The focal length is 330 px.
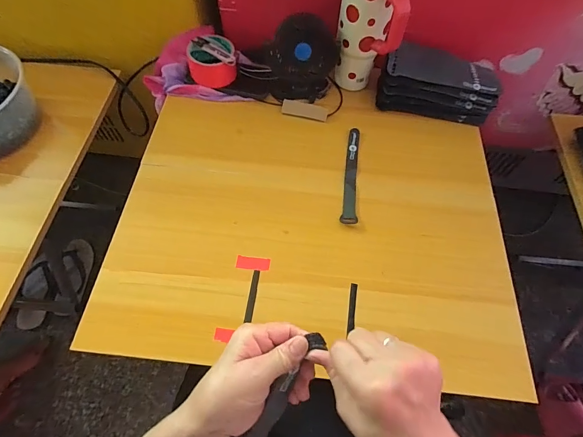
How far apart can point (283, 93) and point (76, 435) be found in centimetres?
99.7

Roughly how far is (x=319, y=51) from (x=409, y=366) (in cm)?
53.1

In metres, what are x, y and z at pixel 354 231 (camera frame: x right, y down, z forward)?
(0.098, 0.020, 0.513)

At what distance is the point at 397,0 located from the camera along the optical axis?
479mm

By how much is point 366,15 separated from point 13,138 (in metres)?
0.680

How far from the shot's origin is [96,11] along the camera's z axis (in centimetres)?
74.7

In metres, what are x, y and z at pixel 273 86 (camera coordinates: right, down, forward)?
(-0.035, -0.254, 0.634)

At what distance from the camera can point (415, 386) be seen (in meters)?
0.247

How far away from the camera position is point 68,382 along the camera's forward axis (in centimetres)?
91.3

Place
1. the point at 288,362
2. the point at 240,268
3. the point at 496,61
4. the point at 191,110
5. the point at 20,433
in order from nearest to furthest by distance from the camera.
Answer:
the point at 288,362 → the point at 240,268 → the point at 191,110 → the point at 496,61 → the point at 20,433

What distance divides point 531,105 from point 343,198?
522mm

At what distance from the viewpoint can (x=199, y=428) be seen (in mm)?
259

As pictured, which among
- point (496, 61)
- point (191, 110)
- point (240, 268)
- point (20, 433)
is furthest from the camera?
point (20, 433)

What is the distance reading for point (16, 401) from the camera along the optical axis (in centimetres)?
90.1

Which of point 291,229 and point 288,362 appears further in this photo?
point 291,229

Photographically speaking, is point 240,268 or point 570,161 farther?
point 570,161

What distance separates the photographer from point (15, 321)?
0.965 meters

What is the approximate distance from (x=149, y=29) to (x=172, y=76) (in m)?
0.252

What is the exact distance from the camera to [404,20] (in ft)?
1.615

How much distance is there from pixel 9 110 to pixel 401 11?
0.694 metres

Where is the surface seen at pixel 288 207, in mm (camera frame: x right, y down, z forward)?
(-5, -17, 526)

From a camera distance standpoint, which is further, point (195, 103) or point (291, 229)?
point (195, 103)

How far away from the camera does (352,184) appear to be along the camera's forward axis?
0.548 m
